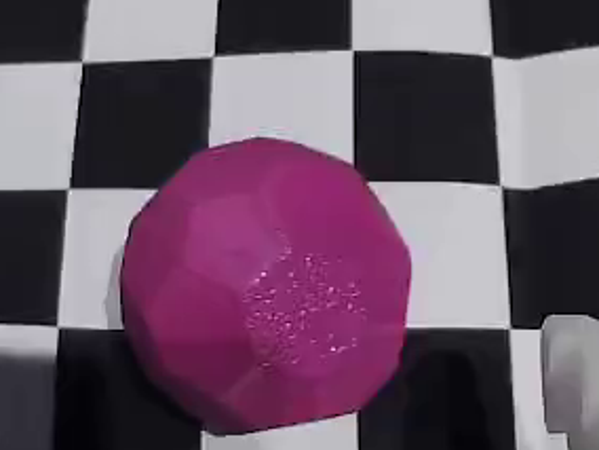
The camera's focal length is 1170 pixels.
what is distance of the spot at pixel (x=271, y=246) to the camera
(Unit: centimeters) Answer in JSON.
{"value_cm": 12.0}

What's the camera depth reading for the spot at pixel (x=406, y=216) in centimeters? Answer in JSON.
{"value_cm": 15.3}

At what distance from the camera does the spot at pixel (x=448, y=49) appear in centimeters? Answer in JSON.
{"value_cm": 16.2}

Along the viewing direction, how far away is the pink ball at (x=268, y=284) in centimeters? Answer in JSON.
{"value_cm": 11.9}

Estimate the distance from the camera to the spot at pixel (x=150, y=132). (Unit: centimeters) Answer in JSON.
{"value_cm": 16.1}

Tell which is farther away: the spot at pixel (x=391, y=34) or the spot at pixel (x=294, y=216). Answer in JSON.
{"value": "spot at pixel (x=391, y=34)"}

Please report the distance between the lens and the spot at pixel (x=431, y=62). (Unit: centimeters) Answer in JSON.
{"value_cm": 16.1}

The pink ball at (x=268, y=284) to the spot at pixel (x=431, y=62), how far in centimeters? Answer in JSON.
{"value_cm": 5.5}

